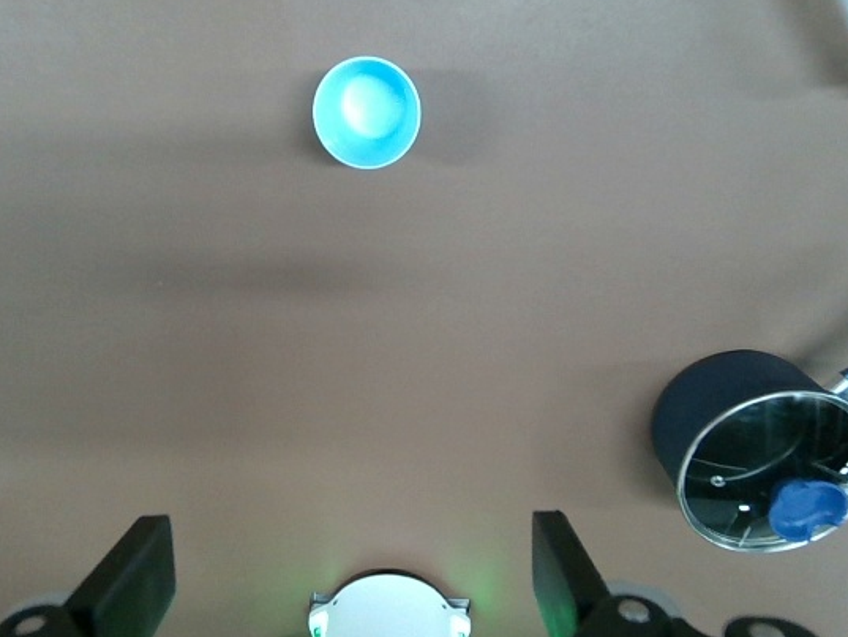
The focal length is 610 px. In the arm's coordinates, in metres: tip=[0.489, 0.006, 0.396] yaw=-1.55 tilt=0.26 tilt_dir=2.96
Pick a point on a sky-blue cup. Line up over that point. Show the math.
Sky-blue cup: pixel (365, 98)
Going straight down, the gripper lands at: (401, 201)
Error right in the picture ≈ -0.027 m
Error up in the picture ≈ 0.088 m
Picture right, in the arm's axes = (cos(yaw), sin(yaw)) = (cos(-1.55), sin(-1.55)) = (0.021, -1.000)
Picture up, in the arm's axes = (-sin(yaw), cos(yaw)) = (1.000, 0.021)
Move = error right × picture right + error up × picture up = -0.027 × (0.021, -1.000) + 0.088 × (1.000, 0.021) = (0.087, 0.029) m
Target = tip + move = (0.489, 0.006) + (0.087, 0.029) = (0.576, 0.035) m
Length of the move = √(0.087² + 0.029²) = 0.092 m
Lined up to begin with (within 0.02 m)? 0.092 ≥ 0.02, so no
